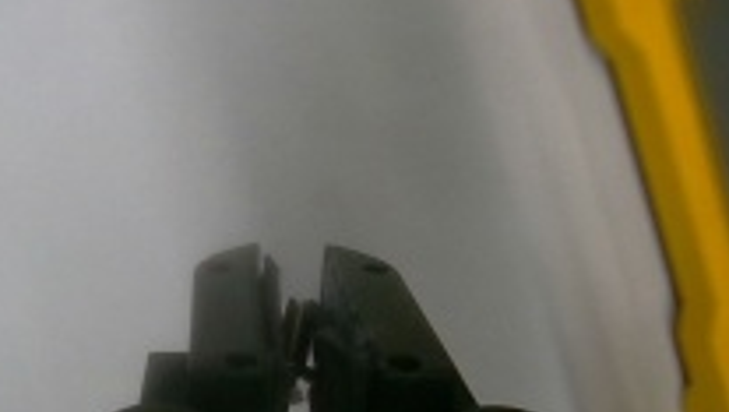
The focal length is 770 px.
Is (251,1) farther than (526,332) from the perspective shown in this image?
No

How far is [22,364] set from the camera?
204mm

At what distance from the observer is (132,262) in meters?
0.215

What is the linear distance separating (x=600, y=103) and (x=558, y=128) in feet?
0.052

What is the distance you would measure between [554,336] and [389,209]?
67 mm

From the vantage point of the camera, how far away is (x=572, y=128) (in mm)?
259

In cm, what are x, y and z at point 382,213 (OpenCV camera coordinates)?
(0.4, 0.3, 23.9)

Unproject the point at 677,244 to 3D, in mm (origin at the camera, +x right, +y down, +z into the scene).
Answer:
(92, 13, 251)

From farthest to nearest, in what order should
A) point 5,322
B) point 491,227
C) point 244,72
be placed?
point 491,227, point 244,72, point 5,322

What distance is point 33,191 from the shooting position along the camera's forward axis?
8.17 inches

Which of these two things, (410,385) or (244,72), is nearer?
(410,385)

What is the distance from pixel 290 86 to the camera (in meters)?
0.232

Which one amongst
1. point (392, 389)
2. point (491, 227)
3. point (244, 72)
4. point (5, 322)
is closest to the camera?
point (392, 389)

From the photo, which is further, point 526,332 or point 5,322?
point 526,332

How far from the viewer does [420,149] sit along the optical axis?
9.60 inches

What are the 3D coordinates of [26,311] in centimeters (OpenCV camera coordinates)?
(-9.6, 3.0, 20.5)

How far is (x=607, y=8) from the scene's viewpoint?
0.797 feet

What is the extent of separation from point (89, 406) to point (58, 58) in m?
0.101

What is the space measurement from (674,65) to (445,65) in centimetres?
6.2

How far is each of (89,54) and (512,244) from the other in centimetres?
14.1

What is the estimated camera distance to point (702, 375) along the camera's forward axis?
0.252 metres

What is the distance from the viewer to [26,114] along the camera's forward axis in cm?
20.8

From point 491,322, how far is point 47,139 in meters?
0.146
